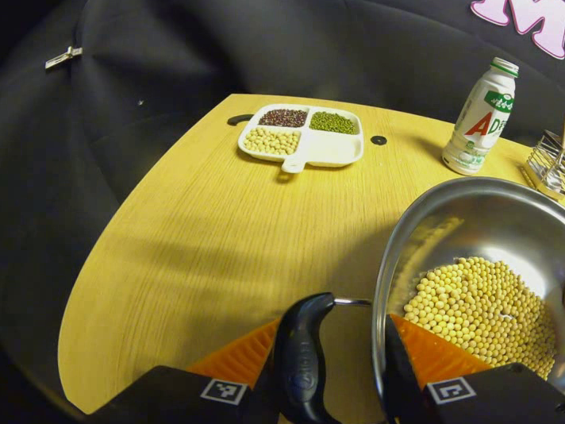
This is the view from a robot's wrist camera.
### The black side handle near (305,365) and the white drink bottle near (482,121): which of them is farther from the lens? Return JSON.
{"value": "white drink bottle"}

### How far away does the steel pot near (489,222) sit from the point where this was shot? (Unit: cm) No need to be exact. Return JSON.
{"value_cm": 18}

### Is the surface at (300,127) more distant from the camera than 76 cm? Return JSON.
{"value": false}

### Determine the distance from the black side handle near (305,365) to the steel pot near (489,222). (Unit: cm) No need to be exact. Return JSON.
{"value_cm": 21}

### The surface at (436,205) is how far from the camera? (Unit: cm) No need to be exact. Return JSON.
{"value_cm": 16}

